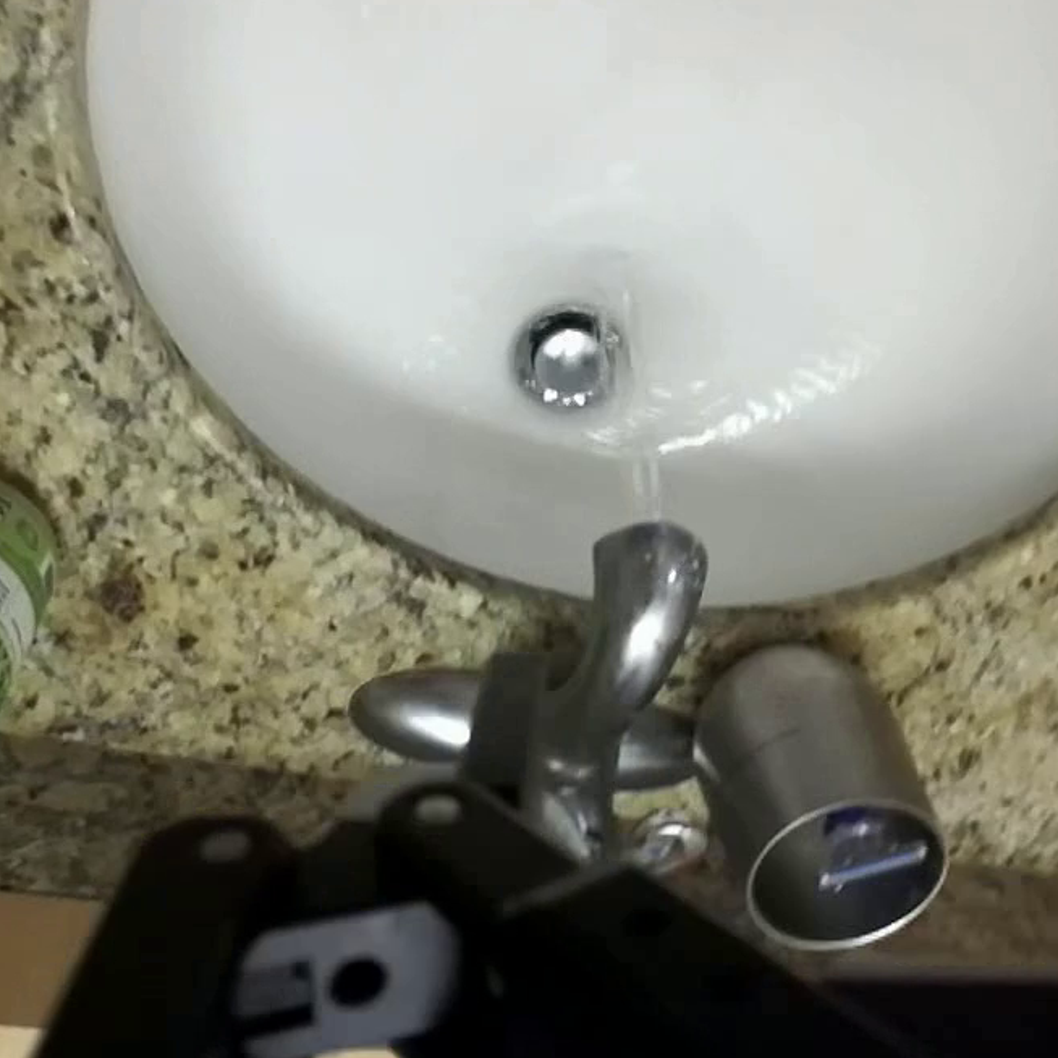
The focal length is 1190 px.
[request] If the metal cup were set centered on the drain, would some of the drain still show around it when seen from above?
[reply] No
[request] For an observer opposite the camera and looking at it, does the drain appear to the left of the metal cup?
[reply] No
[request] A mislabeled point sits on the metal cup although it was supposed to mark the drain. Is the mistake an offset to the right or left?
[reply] Right
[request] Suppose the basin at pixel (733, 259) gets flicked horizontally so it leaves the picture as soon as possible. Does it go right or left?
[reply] Right
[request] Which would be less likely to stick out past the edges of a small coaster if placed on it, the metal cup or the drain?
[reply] The drain
